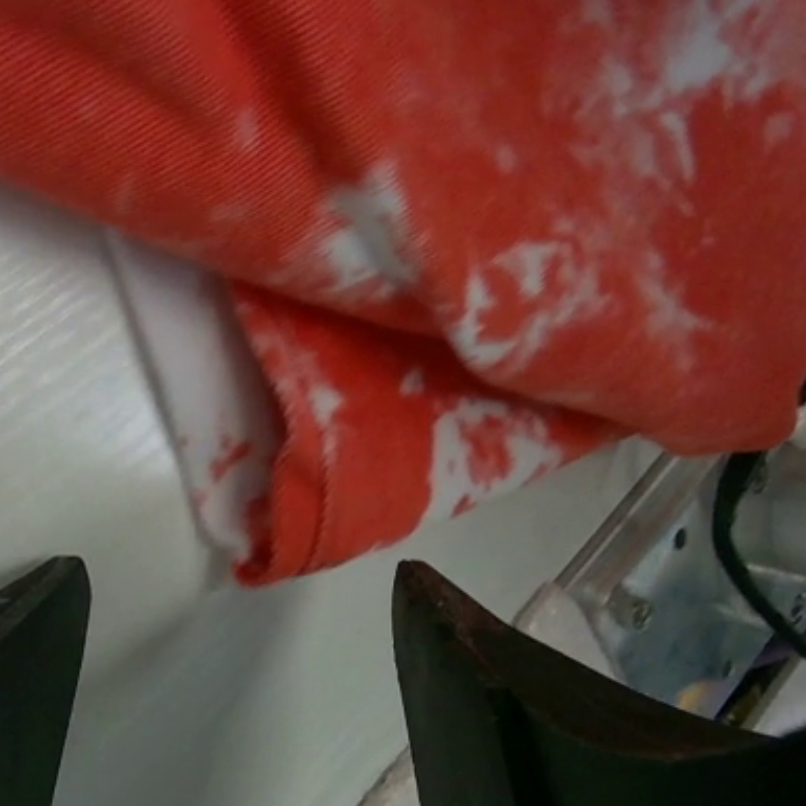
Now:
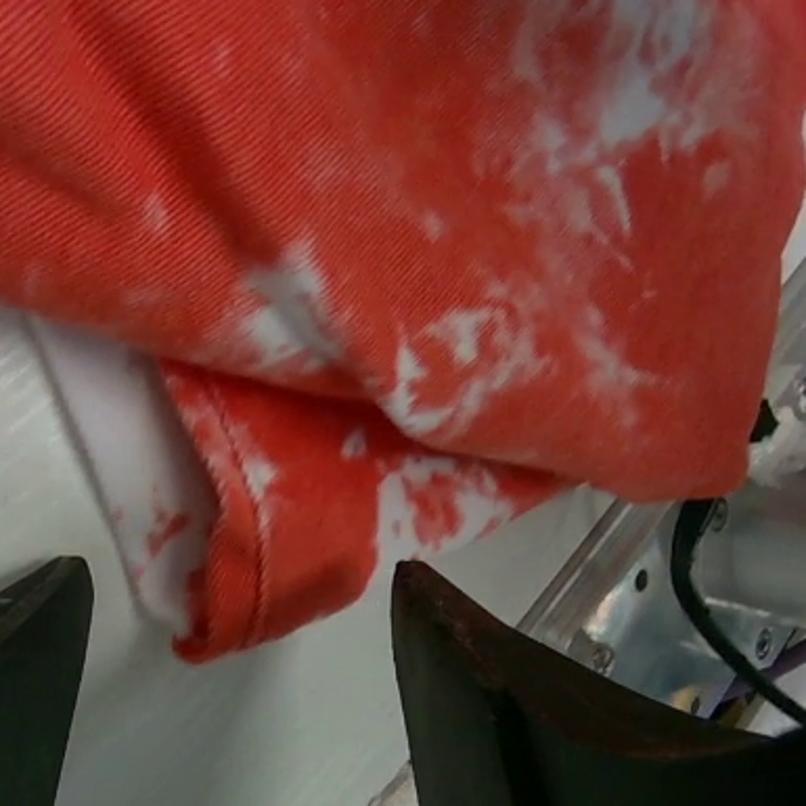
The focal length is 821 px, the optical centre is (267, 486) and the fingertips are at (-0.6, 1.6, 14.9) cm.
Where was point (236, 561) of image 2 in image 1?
[300, 485]
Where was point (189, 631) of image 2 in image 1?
[250, 556]
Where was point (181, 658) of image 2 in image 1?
[240, 583]
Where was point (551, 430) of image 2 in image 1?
[609, 370]
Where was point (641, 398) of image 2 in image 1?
[697, 343]
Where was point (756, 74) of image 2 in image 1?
out of view
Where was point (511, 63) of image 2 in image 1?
[583, 4]
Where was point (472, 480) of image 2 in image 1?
[523, 425]
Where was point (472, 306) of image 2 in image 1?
[539, 239]
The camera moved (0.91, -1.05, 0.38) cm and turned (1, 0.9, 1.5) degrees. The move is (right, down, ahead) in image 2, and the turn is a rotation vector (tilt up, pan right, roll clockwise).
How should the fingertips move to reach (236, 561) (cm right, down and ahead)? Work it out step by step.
In image 1: (300, 485)
Lens distortion: small
Corrected for the turn = (300, 485) rotated by (-1, -0.9, -1.5) degrees = (287, 499)
Disparity in y = 499 − 561 = -62 px
Pixels from centre = 499 − 486 = 13 px
Depth = (focal length × move down − pixels from centre × move ahead) ÷ disparity = (821 × (-1.05) − 13 × 0.38) ÷ (-62) = (-862.05 − 4.94) ÷ (-62) = -866.99 ÷ (-62) = 14.0 cm
Right of the camera = (x − centre x) × depth ÷ focal length = (236 − 267) × 14.0 ÷ 821 = -0.5 cm
Down from the camera = (y − centre y) × depth ÷ focal length = (561 − 486) × 14.0 ÷ 821 = 1.3 cm
Offset = (right, down, depth) − fingertips = (-0.5, 1.3, 14.0) − (-0.6, 1.6, 14.9) = (0.1, -0.3, -0.9) cm
If I closed now, would that point be between the fingertips? yes
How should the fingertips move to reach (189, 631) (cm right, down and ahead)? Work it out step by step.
In image 1: (250, 556)
Lens distortion: small
Corrected for the turn = (250, 556) rotated by (-1, -0.9, -1.5) degrees = (239, 571)
Disparity in y = 571 − 631 = -60 px
Pixels from centre = 571 − 486 = 85 px
Depth = (focal length × move down − pixels from centre × move ahead) ÷ disparity = (821 × (-1.05) − 85 × 0.38) ÷ (-60) = (-862.05 − 32.3) ÷ (-60) = -894.35 ÷ (-60) = 14.9 cm
Right of the camera = (x − centre x) × depth ÷ focal length = (189 − 267) × 14.9 ÷ 821 = -1.4 cm
Down from the camera = (y − centre y) × depth ÷ focal length = (631 − 486) × 14.9 ÷ 821 = 2.6 cm
Offset = (right, down, depth) − fingertips = (-1.4, 2.6, 14.9) − (-0.6, 1.6, 14.9) = (-0.8, 1.0, 0.0) cm
If I closed now, would that point be between the fingertips? yes
